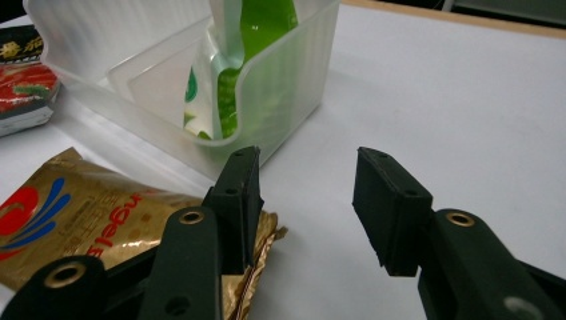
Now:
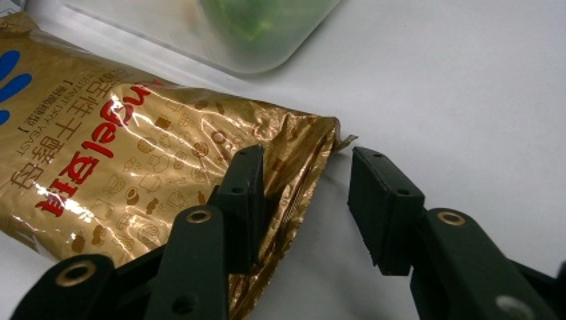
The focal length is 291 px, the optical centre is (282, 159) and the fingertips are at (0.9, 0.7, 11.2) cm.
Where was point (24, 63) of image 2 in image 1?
[67, 186]
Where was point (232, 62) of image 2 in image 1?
[210, 169]
